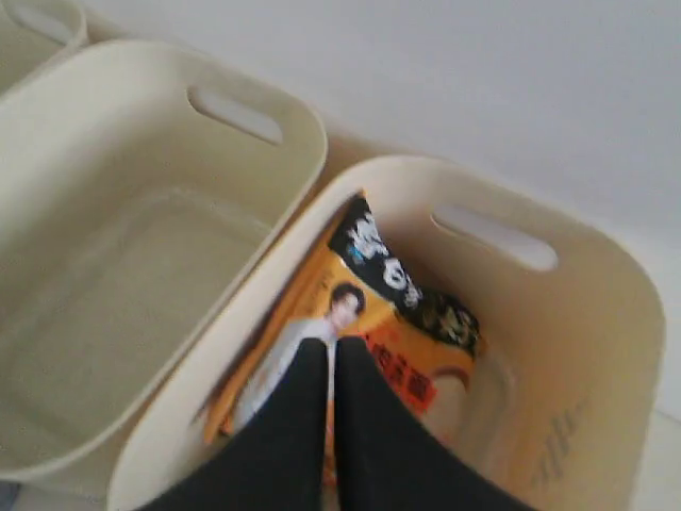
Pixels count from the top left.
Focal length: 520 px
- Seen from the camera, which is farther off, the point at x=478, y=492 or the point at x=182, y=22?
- the point at x=182, y=22
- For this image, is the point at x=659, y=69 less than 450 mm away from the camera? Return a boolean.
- true
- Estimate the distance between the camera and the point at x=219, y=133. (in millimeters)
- 370 mm
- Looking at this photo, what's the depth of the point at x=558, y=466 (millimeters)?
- 260 mm
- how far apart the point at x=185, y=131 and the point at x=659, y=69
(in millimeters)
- 295 mm
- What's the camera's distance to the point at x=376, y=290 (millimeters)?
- 269 mm
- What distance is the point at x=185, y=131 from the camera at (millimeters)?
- 380 mm
